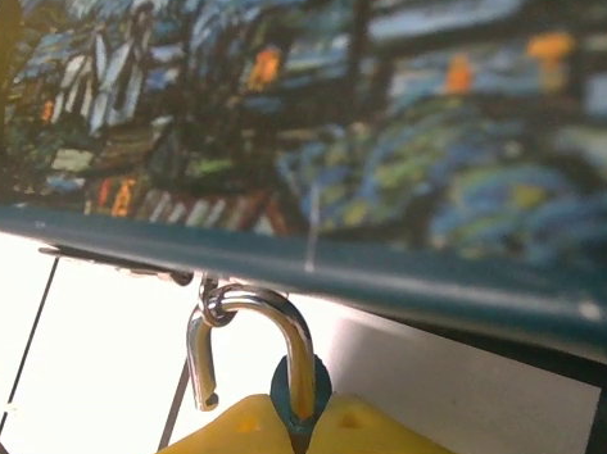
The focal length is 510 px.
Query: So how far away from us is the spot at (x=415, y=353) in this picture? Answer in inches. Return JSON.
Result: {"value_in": 4.0}
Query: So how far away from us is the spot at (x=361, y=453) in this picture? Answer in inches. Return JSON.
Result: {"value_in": 2.8}
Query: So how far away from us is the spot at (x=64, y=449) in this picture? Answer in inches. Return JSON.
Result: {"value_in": 6.7}
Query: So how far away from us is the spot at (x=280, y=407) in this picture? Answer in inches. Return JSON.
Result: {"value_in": 3.3}
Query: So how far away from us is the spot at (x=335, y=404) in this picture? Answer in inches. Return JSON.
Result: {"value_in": 3.3}
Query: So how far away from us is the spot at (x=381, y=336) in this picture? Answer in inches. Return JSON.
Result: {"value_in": 4.3}
